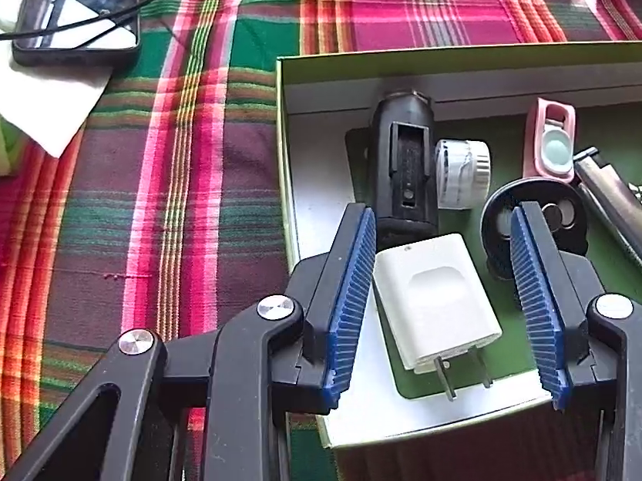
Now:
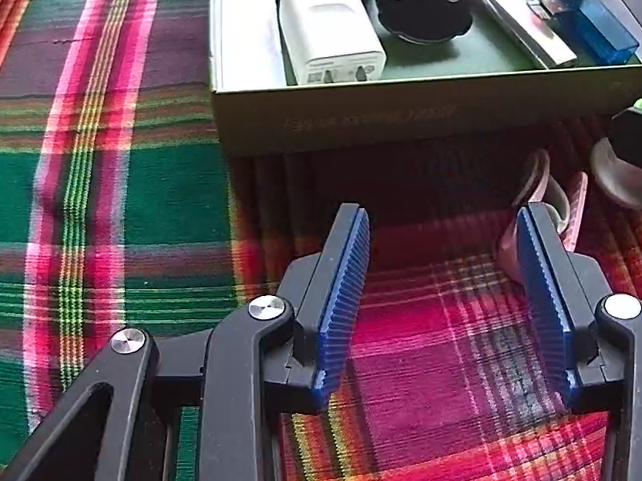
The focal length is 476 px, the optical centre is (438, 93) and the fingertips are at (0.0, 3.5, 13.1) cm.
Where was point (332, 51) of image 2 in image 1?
[444, 343]
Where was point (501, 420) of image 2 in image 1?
out of view
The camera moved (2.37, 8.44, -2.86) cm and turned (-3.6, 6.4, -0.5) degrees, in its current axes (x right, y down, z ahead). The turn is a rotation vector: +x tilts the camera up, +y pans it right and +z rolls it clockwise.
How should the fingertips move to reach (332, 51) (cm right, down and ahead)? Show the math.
Same point in image 1: (444, 343)
Lens distortion: too large to triangulate
Depth ≈ 16.6 cm
Right of the camera = (x − centre x) × depth / focal length = (332 − 438) × 16.6 / 476 = -3.7 cm
Down from the camera = (y − centre y) × depth / focal length = (51 − 93) × 16.6 / 476 = -1.5 cm
Offset = (right, down, depth) − fingertips = (-3.7, -1.5, 16.6) − (0.0, 3.5, 13.1) = (-3.7, -5.0, 3.5) cm
If I closed now, would that point be between the fingertips? no
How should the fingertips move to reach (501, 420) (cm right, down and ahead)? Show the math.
Same point in image 1: out of view, so can't triangulate
Depth ≈ 12.0 cm
Right of the camera ≈ 1.9 cm
Down from the camera ≈ 10.0 cm
Offset = (right, down, depth) − fingertips = (1.9, 10.0, 12.0) − (0.0, 3.5, 13.1) = (1.9, 6.5, -1.1) cm
If I closed now, would that point be between the fingertips? no
